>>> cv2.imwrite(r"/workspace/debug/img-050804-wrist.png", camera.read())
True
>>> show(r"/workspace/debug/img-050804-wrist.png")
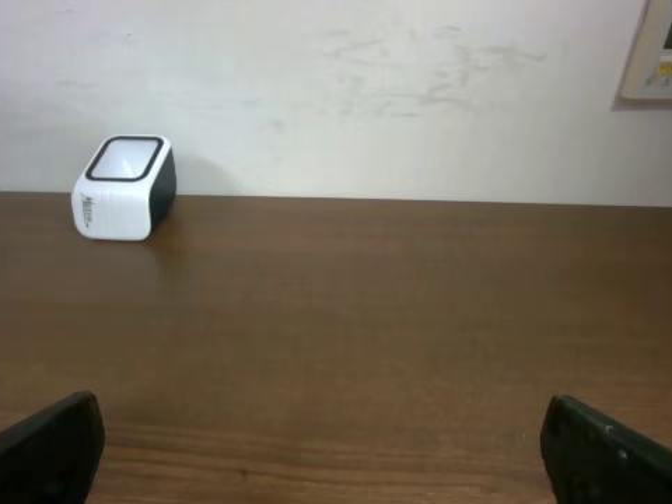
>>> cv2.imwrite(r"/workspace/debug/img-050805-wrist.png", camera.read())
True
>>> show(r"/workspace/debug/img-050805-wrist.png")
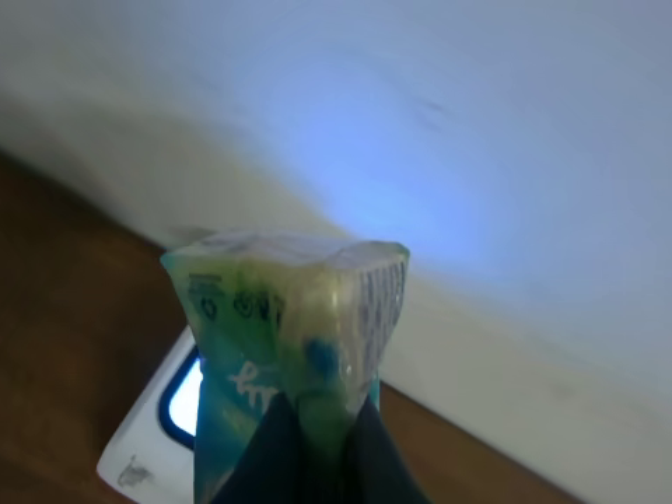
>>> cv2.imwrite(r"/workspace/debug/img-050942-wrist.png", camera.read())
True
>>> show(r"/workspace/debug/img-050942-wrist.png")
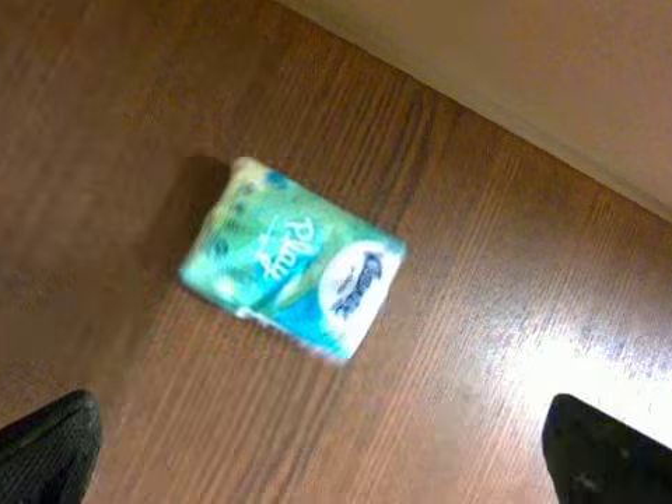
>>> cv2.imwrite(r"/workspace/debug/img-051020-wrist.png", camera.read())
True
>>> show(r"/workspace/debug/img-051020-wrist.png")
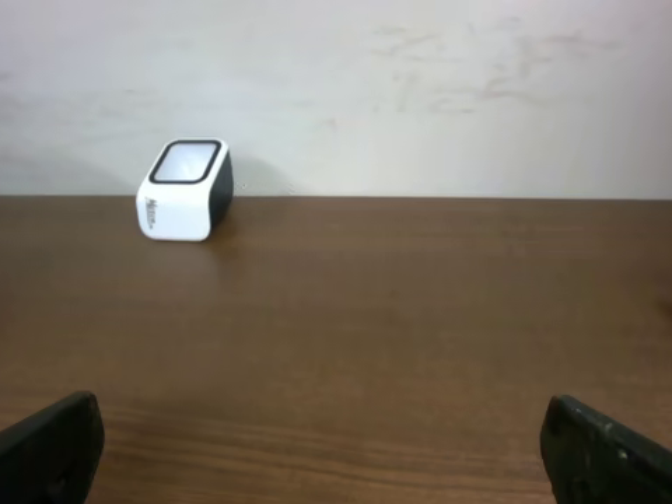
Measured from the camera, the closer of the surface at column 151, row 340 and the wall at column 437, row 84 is the surface at column 151, row 340.
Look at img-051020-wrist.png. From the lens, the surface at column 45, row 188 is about 68 cm away.
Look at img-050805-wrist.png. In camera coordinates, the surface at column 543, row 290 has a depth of 24 cm.
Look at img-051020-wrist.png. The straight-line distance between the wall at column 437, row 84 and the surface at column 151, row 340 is 43 cm.
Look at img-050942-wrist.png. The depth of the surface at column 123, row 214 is 19 cm.
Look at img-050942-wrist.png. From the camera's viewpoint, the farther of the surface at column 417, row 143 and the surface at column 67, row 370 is the surface at column 417, row 143.
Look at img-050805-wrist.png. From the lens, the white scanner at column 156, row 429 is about 20 cm away.
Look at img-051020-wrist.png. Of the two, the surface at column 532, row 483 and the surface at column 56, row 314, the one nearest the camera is the surface at column 532, row 483.
